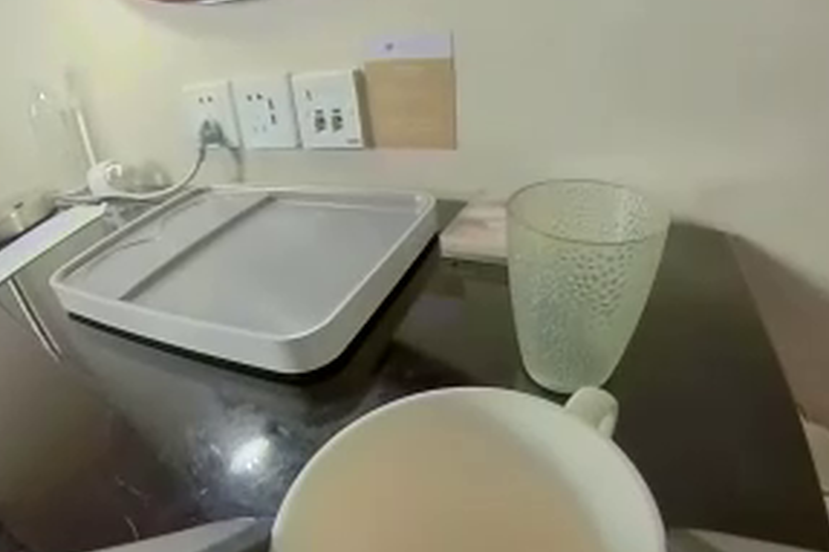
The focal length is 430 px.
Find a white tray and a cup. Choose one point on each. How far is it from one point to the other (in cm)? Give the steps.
White tray: pixel (261, 278), depth: about 32.4 cm
Cup: pixel (573, 333), depth: about 20.1 cm
Offset across the image: about 21.5 cm
Depth offset = 32.4 - 20.1 = 12.3 cm
Total distance = sqrt(offset across the image^2 + depth offset^2) = sqrt(21.5^2 + 12.3^2) = 24.8 cm
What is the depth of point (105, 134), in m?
0.59
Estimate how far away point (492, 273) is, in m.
0.34
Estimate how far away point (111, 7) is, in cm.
45.9
